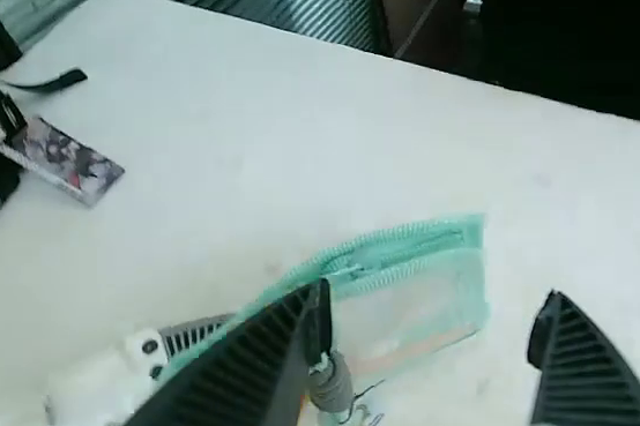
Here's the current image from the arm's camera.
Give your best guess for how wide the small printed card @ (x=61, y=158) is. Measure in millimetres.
47 millimetres
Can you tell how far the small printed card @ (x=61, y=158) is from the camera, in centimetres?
49.7 centimetres
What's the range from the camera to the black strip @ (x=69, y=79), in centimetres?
61.2 centimetres
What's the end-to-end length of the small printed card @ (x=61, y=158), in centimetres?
9.6 centimetres
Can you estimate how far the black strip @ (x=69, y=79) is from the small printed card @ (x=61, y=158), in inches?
6.5 inches
